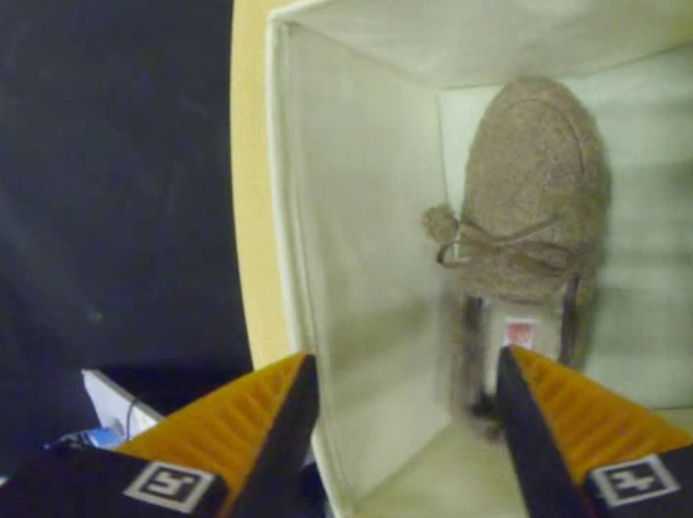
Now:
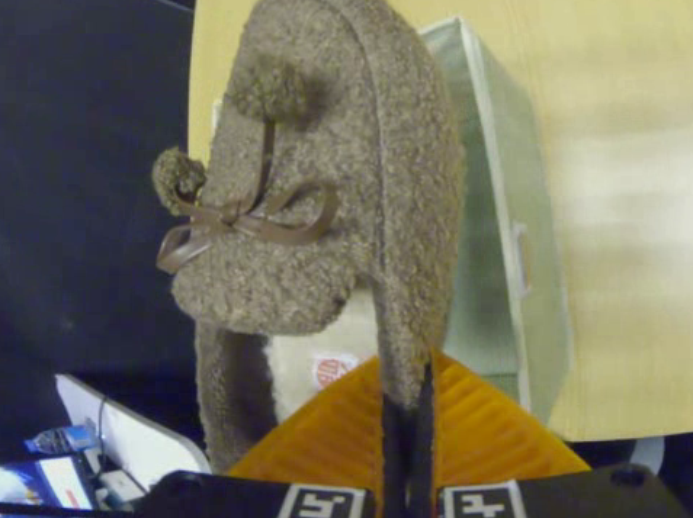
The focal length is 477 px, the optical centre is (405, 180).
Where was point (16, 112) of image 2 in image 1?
[32, 78]
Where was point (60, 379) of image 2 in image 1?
[87, 376]
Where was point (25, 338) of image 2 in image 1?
[48, 333]
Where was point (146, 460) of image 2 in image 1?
hidden
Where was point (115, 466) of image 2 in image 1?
hidden
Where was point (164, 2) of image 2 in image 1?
out of view
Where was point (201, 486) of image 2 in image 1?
on the gripper
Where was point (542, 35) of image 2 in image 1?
out of view
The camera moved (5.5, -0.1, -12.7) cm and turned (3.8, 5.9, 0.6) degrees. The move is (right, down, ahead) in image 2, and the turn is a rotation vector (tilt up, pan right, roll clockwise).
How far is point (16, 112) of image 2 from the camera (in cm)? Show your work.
Match in image 1: (32, 78)
Lens distortion: too large to triangulate
Depth by eye ≈ 63.8 cm
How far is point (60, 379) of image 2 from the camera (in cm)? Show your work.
Match in image 1: (87, 376)
Lens distortion: too large to triangulate
Depth by eye ≈ 71.1 cm
